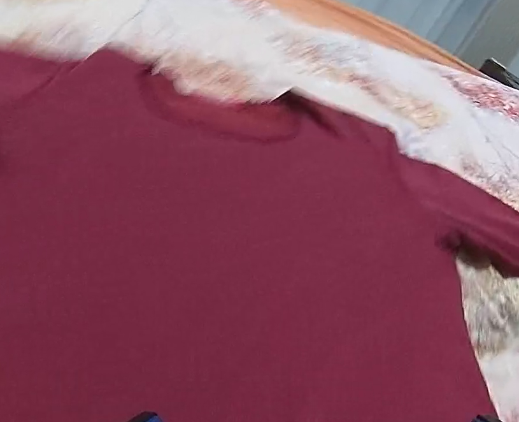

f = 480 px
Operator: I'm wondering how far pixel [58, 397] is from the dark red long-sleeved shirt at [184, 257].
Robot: 0.13 m
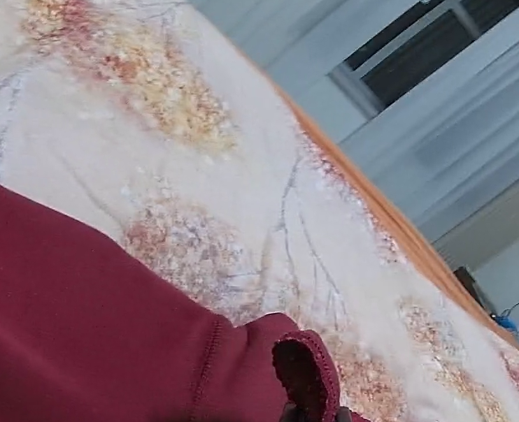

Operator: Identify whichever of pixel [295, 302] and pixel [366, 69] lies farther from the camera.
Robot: Pixel [366, 69]
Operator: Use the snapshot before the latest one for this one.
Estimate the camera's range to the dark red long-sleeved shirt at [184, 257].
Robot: 0.31 m
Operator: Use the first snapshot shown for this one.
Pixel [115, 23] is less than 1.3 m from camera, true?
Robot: Yes
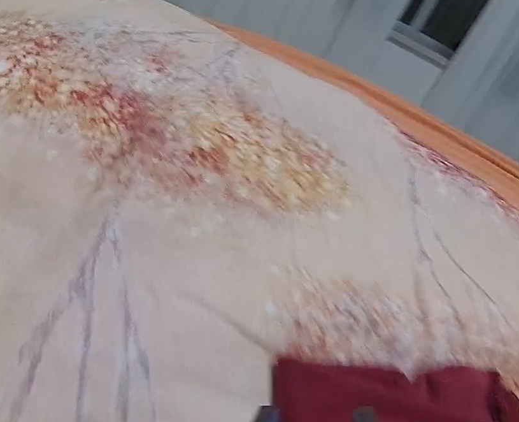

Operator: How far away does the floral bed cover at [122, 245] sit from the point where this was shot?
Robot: 0.21 m
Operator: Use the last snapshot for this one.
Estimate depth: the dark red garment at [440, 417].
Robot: 0.19 m
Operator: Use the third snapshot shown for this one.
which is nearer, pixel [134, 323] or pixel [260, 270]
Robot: Pixel [134, 323]
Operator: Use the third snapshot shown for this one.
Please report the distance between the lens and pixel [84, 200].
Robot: 0.23 m
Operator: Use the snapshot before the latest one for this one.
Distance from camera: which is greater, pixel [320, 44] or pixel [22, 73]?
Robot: Pixel [320, 44]
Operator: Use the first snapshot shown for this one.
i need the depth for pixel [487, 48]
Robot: 2.56 m
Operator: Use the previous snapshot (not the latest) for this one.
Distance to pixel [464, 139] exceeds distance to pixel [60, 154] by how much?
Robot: 2.25 m
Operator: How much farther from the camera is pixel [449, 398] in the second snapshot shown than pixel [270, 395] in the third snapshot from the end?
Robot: 0.15 m
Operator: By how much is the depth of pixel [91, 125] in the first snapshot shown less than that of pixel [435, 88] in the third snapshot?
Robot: 1.92 m
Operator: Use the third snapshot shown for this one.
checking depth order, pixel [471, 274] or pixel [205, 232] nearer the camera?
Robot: Pixel [205, 232]
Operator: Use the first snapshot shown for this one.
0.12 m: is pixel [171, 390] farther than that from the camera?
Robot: Yes
